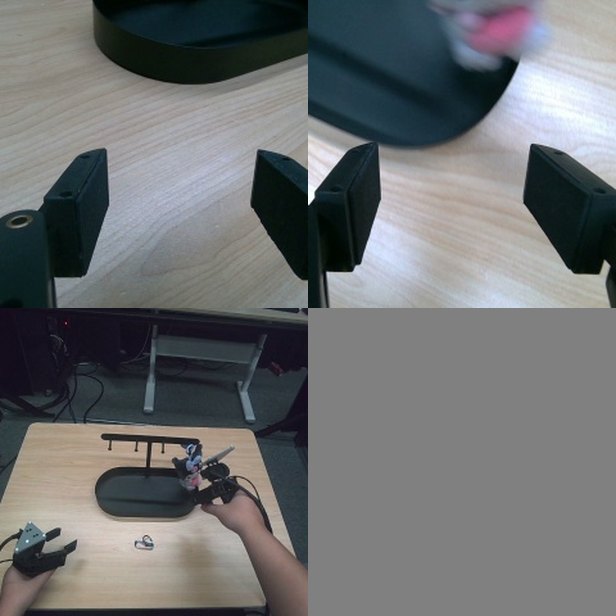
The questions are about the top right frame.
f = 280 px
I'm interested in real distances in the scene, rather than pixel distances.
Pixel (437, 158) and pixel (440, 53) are 8 centimetres apart.
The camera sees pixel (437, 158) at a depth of 20 centimetres.
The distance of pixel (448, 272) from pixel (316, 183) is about 12 centimetres.
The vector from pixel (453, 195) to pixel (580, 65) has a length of 13 centimetres.
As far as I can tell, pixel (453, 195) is 20 centimetres from the camera.
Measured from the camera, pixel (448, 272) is 20 centimetres away.
